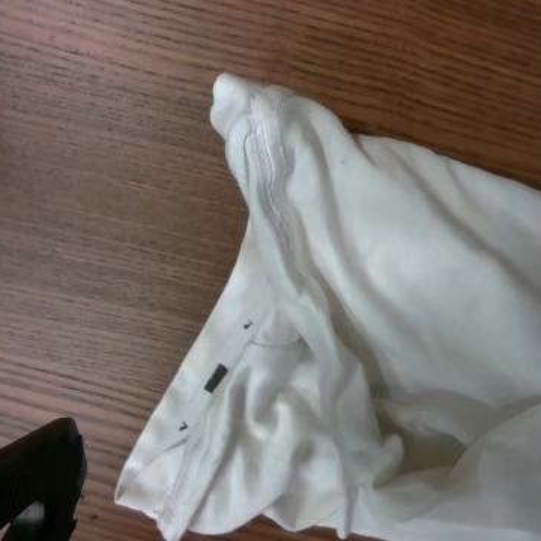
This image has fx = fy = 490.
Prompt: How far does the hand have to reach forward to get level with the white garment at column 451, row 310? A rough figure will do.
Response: 3 in forward.

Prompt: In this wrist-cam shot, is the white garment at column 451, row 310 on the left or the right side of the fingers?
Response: Right.

